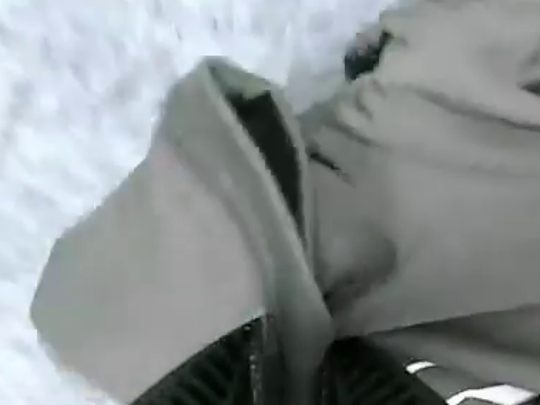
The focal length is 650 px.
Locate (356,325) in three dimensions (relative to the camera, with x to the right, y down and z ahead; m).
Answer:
(0.023, 0.032, 0.166)

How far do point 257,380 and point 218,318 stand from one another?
0.04 meters

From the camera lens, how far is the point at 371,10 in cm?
16.7

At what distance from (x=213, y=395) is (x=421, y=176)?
83 mm

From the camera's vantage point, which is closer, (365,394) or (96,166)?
(365,394)

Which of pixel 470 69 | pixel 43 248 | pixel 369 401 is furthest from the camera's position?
pixel 43 248

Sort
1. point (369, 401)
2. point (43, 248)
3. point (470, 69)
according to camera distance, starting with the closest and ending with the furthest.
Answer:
1. point (369, 401)
2. point (470, 69)
3. point (43, 248)

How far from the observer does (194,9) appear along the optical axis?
0.17m

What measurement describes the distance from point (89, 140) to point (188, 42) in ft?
0.12

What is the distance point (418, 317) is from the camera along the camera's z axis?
16.6 cm

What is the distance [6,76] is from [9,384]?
3.70 inches

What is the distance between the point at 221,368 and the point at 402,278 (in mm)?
69

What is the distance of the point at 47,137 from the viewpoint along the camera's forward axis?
179mm

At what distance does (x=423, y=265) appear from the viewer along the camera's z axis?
0.541ft

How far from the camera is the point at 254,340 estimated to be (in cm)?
12.3

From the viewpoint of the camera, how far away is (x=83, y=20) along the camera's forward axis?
0.17 meters

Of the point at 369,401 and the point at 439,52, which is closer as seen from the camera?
the point at 369,401

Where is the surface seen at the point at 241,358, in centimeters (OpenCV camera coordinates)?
(-0.5, 2.8, 11.6)

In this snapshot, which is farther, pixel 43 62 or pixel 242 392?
pixel 43 62

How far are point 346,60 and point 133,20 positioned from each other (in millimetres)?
55

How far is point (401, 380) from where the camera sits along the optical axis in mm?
105

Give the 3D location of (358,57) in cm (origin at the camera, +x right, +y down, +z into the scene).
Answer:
(2.2, -3.6, 16.4)

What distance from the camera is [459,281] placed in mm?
165
